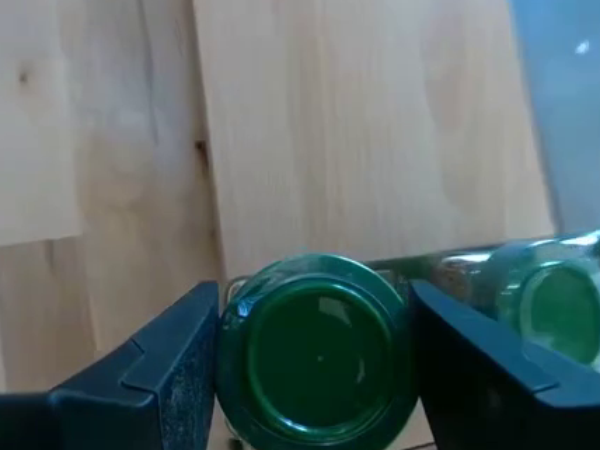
Prompt: Tell me the distance from the camera to the surface at <16, 171>. (Unit: inches)
Response: Roughly 8.9 inches from the viewpoint.

Prompt: What's the camera's distance to the surface at <75, 97> (inches)?
Response: Somewhere near 9.5 inches.

Prompt: From this vantage point, how far off is the surface at <324, 107> (inches)?
Response: Maybe 9.3 inches.

Prompt: camera to the surface at <16, 62> distance pls
(Unit: inches)
Response: Depth: 9.2 inches.

